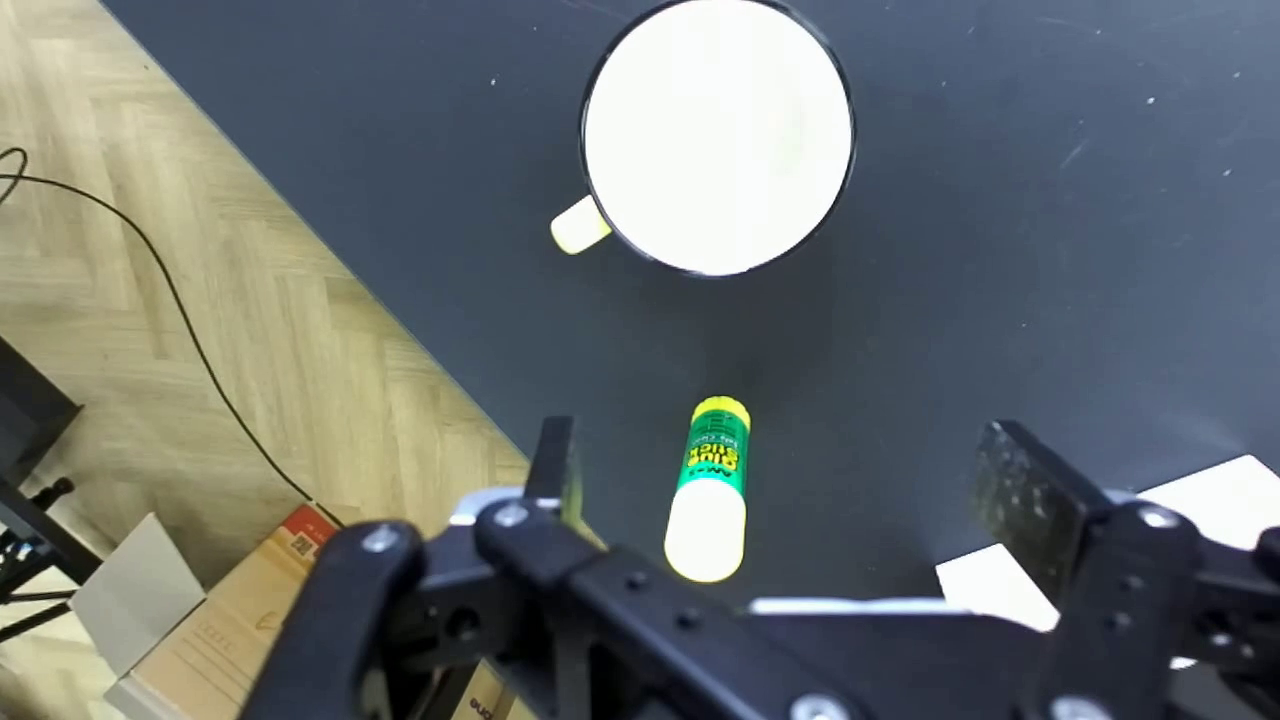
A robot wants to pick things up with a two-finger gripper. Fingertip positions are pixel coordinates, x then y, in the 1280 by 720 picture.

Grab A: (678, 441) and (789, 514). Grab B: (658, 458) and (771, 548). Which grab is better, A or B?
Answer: B

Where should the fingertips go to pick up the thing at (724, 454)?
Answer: [[647, 496], [771, 514]]

